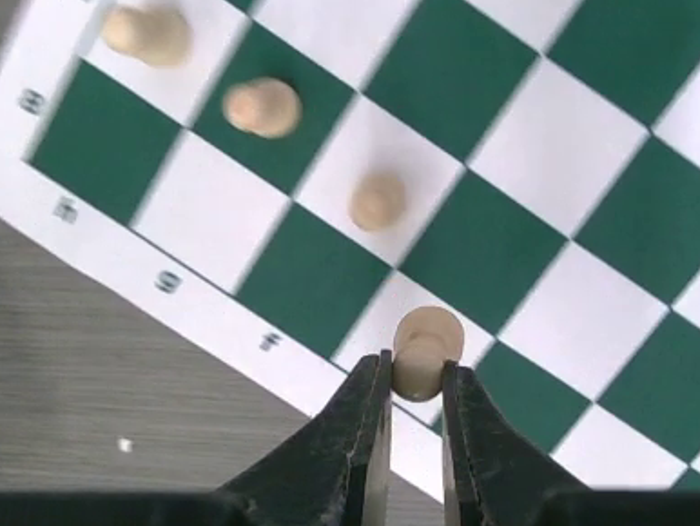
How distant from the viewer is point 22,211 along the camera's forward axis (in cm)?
22.9

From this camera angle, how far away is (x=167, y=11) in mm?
207

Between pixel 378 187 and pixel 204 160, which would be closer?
pixel 378 187

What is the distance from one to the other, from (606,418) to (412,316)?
87 mm

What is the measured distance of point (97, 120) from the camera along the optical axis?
0.22 meters

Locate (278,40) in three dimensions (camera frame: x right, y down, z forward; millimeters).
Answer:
(-19, -62, 204)

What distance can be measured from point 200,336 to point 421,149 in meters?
0.09

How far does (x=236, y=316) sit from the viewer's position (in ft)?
0.73

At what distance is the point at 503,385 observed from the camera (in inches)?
8.34

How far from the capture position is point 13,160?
0.744 ft

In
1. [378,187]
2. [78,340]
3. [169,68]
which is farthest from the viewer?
[78,340]

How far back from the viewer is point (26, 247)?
234 mm

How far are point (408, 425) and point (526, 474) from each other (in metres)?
0.14

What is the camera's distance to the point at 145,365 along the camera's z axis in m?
0.23

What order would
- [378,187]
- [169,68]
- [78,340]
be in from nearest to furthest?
[378,187] → [169,68] → [78,340]

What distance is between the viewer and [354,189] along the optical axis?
20.8 centimetres

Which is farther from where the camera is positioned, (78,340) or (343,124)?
(78,340)

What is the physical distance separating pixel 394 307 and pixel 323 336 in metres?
0.02

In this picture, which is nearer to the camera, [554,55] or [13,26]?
[554,55]

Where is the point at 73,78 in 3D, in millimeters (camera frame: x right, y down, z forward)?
(-80, -53, 218)

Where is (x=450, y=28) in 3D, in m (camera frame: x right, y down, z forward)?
(0.028, -0.064, 0.194)

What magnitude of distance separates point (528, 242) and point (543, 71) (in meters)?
0.05
